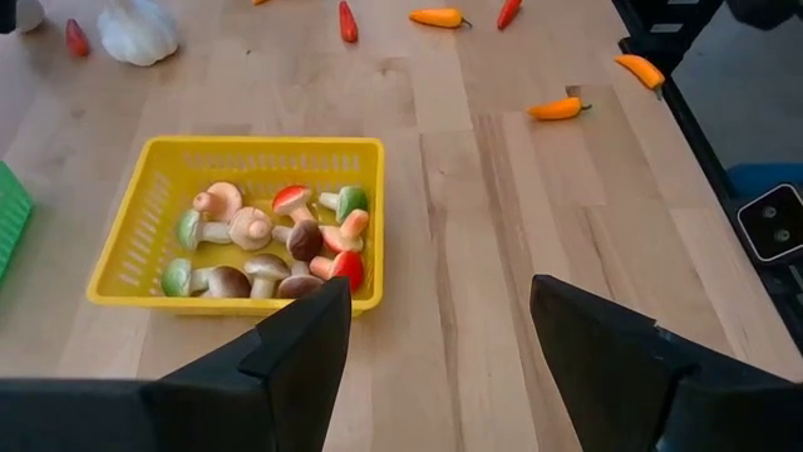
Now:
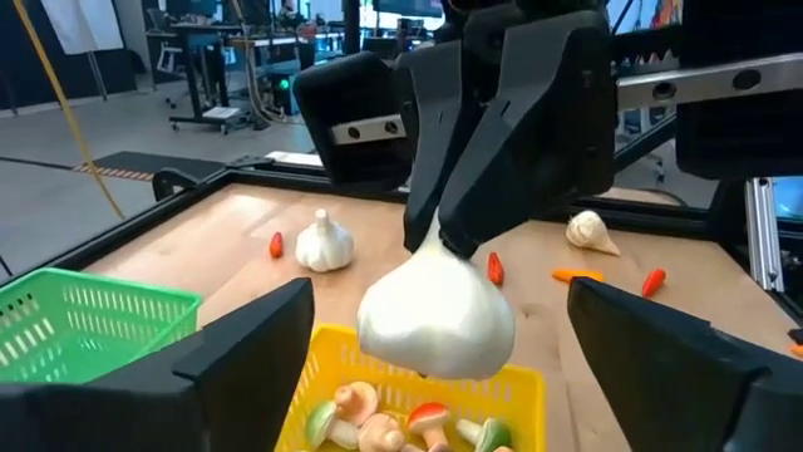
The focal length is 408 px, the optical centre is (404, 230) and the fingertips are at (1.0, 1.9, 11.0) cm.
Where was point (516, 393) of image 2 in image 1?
[362, 162]
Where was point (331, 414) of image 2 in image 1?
[196, 221]
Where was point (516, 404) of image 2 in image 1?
[363, 171]
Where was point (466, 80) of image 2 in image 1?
out of view
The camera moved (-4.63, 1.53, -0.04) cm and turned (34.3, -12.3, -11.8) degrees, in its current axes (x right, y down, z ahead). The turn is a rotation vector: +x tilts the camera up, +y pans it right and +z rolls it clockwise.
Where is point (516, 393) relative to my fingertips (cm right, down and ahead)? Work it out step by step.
Match in image 1: (362, 162)
Lens distortion: small
Without the rotation = (362, 162) rotated by (-34.3, 12.3, 11.8) degrees = (441, 420)
Parallax in x = 441 - 516 = -75 px
Pixels from centre = 441 - 404 = 37 px
Depth = (focal length × move right - pixels from centre × move ahead) / parallax = (408 × (-4.63) - 37 × (-0.04)) / (-75) = (-1889.04 - (-1.48)) / (-75) = -1887.56 / (-75) = 25.2 cm
Right of the camera = (x - centre x) × depth / focal length = (516 - 404) × 25.2 / 408 = 6.9 cm
Down from the camera = (y - centre y) × depth / focal length = (393 - 230) × 25.2 / 408 = 10.1 cm
Offset = (right, down, depth) - fingertips = (6.9, 10.1, 25.2) - (1.0, 1.9, 11.0) = (5.9, 8.2, 14.2) cm
Between the fingers? no
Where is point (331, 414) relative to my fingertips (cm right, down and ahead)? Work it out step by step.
Match in image 1: (196, 221)
Lens distortion: small
Without the rotation = (196, 221) rotated by (-34.3, 12.3, 11.8) degrees = (257, 442)
Parallax in x = 257 - 331 = -74 px
Pixels from centre = 257 - 404 = -147 px
Depth = (focal length × move right - pixels from centre × move ahead) / parallax = (408 × (-4.63) - (-147) × (-0.04)) / (-74) = (-1889.04 - 5.88) / (-74) = -1894.92 / (-74) = 25.6 cm
Right of the camera = (x - centre x) × depth / focal length = (331 - 404) × 25.6 / 408 = -4.6 cm
Down from the camera = (y - centre y) × depth / focal length = (414 - 230) × 25.6 / 408 = 11.5 cm
Offset = (right, down, depth) - fingertips = (-4.6, 11.5, 25.6) - (1.0, 1.9, 11.0) = (-5.6, 9.6, 14.6) cm
Between the fingers? no
